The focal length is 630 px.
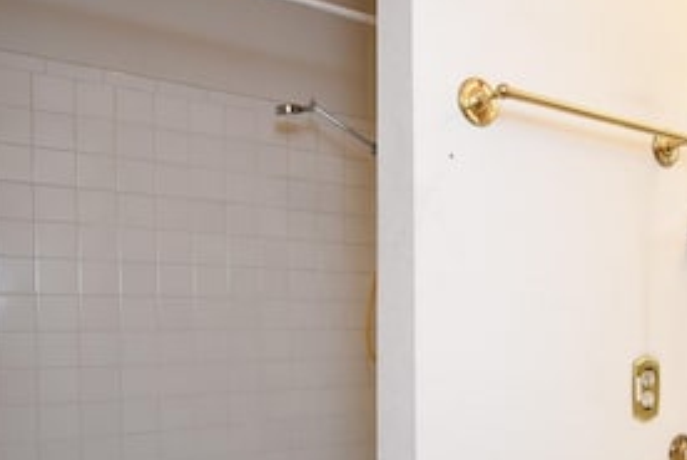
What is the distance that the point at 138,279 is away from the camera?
2.30 m

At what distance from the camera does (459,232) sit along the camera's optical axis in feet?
3.29

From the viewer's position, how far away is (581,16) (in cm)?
117

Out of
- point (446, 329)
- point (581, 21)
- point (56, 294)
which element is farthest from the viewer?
point (56, 294)

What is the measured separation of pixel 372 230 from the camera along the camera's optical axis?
264 centimetres

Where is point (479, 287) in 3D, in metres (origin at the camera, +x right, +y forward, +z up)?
(0.22, 1.00, -0.09)

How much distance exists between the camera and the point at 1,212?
219 centimetres

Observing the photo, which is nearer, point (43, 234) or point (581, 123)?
point (581, 123)

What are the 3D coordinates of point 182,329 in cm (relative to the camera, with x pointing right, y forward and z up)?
(-51, 232, -36)

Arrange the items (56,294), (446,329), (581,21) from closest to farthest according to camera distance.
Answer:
1. (446,329)
2. (581,21)
3. (56,294)

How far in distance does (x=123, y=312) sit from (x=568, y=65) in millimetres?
1656

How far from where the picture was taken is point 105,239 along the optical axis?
7.48 ft

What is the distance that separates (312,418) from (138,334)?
2.18 feet

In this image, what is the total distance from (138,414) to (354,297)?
2.81 ft

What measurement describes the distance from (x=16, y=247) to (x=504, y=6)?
1675 millimetres

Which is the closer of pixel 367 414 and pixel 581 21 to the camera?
pixel 581 21

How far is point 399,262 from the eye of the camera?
1.00 metres

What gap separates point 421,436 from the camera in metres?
0.92

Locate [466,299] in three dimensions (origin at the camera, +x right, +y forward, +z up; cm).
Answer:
(20, 99, -11)

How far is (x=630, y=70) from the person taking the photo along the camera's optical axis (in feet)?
3.99

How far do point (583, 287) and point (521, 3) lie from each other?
1.63ft

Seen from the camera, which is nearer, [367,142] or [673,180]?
[673,180]

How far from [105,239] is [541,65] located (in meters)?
1.61
